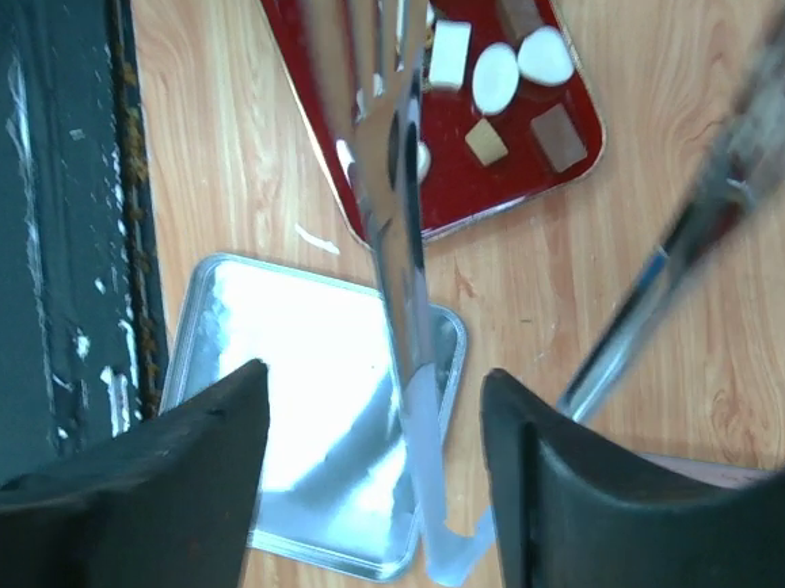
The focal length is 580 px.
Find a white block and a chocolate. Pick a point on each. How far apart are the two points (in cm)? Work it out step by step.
White block: pixel (453, 31), depth ≈ 35.2 cm
Chocolate: pixel (557, 137), depth ≈ 35.0 cm
Offset in the image plane ≈ 9.0 cm
Depth offset = 35.2 − 35.0 = 0.2 cm
Distance = √(offset in the image plane² + depth offset²) = √(9.0² + 0.2²) = 9.0 cm
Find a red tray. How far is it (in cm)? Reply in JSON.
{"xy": [469, 191], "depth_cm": 37.0}
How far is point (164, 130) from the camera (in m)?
0.391
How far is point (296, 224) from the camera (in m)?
0.386
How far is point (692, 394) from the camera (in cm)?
36.7
